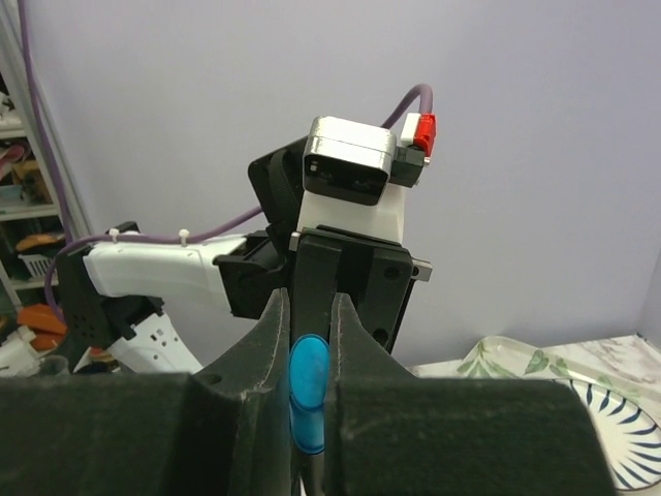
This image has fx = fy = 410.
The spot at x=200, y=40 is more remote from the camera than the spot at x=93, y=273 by 14.5 cm.
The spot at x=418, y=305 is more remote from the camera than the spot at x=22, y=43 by 27.6 cm.
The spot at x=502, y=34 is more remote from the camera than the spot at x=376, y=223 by 37.6 cm.
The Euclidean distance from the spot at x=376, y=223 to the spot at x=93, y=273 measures 33.1 cm.
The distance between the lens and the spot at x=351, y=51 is 58.0 cm.
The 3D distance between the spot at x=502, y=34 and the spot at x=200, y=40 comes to 43.5 cm.
